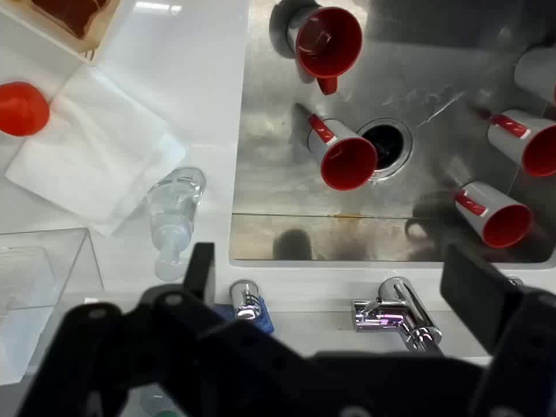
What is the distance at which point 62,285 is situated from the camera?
60.7cm

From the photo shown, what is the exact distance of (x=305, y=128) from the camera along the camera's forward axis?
2.411 feet

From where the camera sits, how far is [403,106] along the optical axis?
2.451ft

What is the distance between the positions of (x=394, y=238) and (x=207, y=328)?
0.731 metres

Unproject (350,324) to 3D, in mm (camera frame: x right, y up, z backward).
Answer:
(116, -187, -698)

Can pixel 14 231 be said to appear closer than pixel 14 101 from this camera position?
No

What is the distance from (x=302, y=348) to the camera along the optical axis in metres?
0.647

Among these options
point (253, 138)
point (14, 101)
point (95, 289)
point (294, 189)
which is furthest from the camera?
point (294, 189)

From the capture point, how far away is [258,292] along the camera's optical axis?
0.671m

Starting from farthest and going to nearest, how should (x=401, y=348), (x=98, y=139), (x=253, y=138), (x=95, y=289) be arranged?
(x=253, y=138) → (x=401, y=348) → (x=95, y=289) → (x=98, y=139)

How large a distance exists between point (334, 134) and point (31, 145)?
41.8cm

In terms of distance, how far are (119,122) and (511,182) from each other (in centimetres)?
73.9

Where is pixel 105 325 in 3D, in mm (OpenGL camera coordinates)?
(-42, -28, -100)

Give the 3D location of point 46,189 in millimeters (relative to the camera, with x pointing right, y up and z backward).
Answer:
(-291, 24, -515)

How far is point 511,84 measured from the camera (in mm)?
751

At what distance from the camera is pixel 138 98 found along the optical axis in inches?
19.42

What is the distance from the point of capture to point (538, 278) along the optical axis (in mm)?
772

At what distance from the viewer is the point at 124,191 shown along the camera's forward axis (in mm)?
534

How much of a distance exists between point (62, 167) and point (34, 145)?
0.040 m

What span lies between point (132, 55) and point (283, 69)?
268 millimetres

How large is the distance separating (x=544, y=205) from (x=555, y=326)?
806 mm

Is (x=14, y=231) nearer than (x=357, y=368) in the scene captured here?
No

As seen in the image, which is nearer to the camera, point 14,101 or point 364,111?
point 14,101
